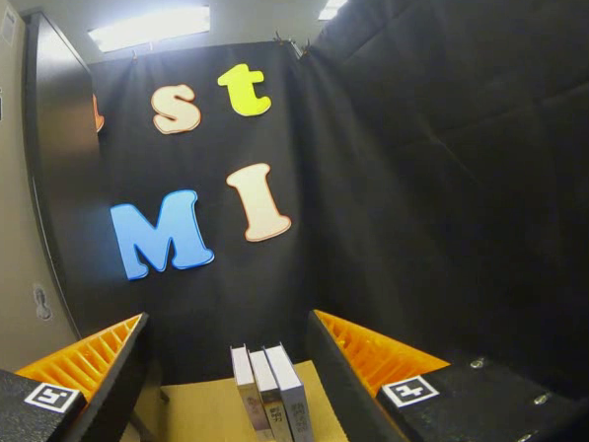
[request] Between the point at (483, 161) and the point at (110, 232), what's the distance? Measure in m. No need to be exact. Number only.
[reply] 0.81
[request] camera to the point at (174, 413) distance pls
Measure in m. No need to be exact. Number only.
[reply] 0.59
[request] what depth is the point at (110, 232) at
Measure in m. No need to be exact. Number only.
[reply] 0.56
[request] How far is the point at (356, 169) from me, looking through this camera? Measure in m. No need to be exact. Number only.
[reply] 1.02
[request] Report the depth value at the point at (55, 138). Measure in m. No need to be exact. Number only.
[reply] 0.32
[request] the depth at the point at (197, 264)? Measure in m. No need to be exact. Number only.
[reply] 0.92
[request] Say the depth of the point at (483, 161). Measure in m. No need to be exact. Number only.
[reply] 0.60
